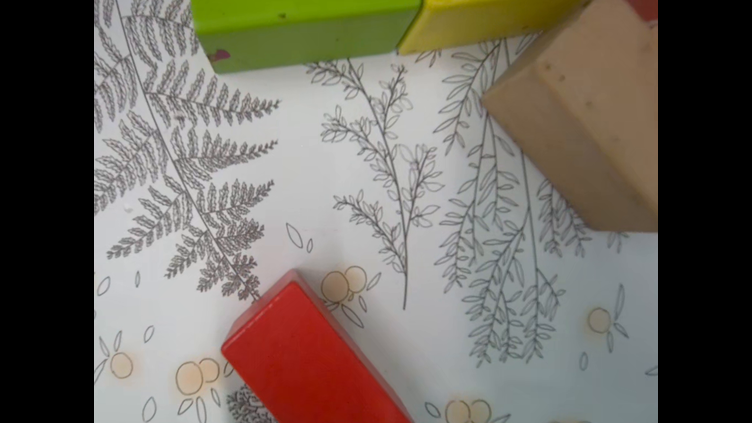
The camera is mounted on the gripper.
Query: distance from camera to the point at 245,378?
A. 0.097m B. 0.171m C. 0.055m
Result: A.
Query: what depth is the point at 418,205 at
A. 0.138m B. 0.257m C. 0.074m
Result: A.
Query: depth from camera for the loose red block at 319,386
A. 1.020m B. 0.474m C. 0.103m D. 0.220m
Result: C.
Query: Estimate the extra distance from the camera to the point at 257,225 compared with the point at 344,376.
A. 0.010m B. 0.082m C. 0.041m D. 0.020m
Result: D.
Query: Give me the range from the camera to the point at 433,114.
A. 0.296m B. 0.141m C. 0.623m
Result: B.
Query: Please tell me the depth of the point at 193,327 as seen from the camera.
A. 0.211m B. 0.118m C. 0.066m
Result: B.
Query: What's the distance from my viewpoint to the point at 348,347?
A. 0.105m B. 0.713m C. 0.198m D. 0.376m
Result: A.
